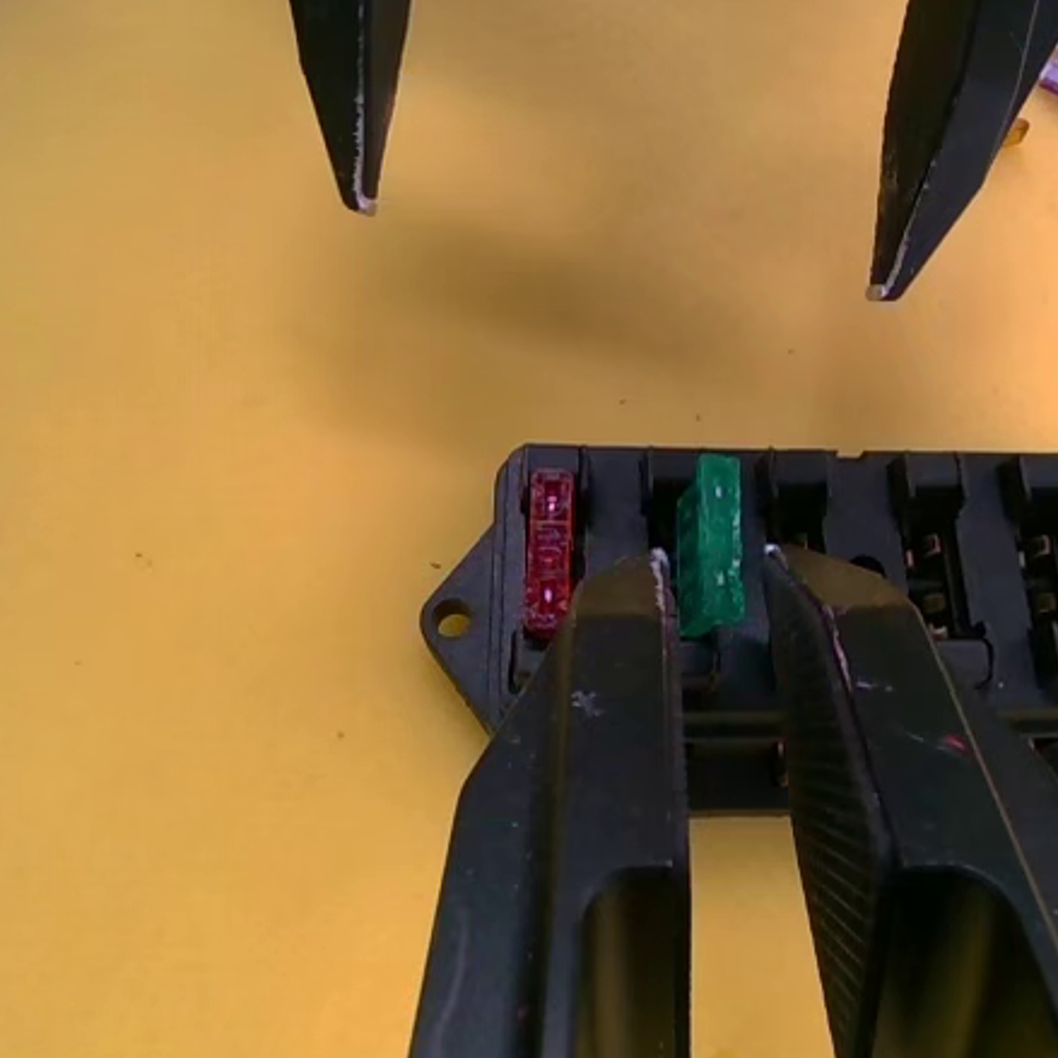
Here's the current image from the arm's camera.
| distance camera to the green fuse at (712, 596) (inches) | 4 |
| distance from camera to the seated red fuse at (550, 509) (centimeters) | 12 |
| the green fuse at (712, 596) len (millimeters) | 23 |
